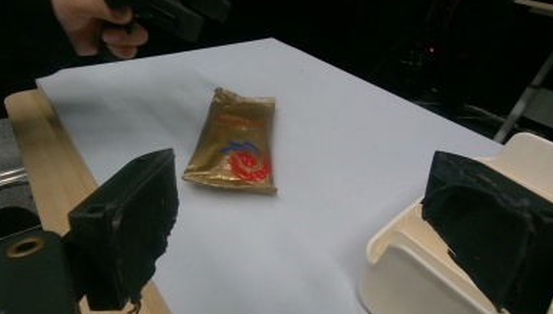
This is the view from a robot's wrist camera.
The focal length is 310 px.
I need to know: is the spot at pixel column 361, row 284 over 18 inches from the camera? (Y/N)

N.

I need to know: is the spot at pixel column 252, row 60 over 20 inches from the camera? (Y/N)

Y.

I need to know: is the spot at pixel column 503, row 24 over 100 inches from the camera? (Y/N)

N.

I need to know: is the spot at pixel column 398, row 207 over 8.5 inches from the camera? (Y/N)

Y.

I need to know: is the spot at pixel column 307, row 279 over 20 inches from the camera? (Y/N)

N.

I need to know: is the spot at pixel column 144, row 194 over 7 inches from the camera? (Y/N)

N.

